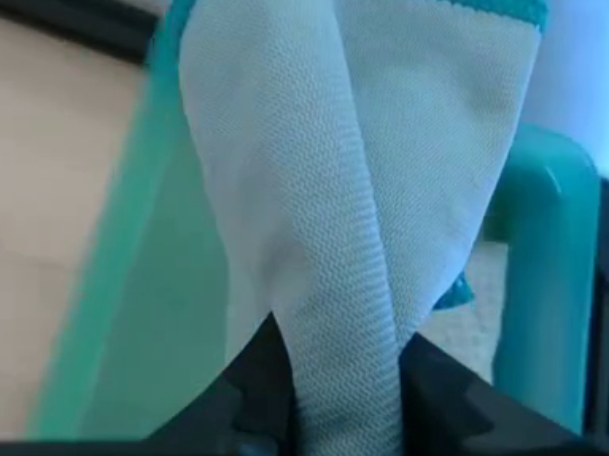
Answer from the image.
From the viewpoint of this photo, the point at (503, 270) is 0.25 meters away.
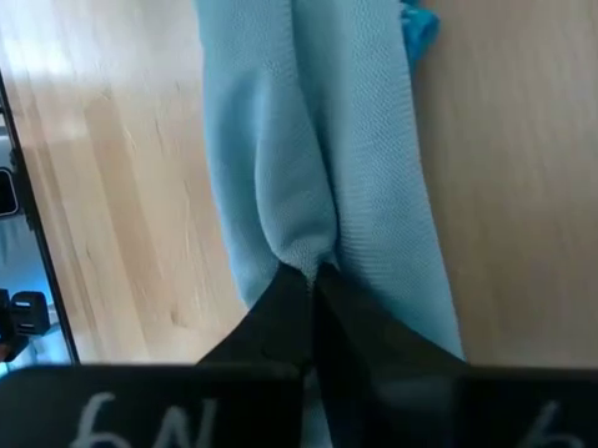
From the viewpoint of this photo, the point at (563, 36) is 0.07 meters away.
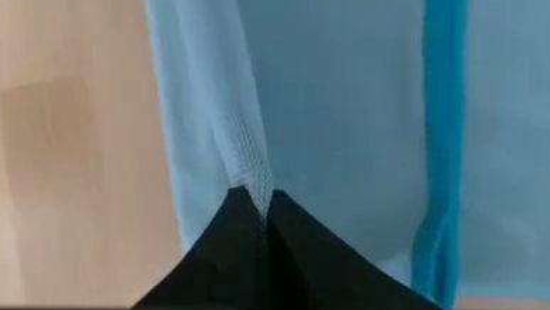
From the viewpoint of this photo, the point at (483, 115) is 0.14 meters away.
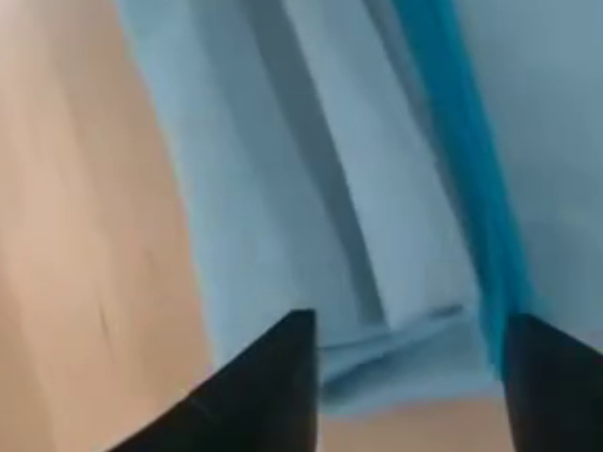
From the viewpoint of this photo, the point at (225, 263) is 0.16 meters away.
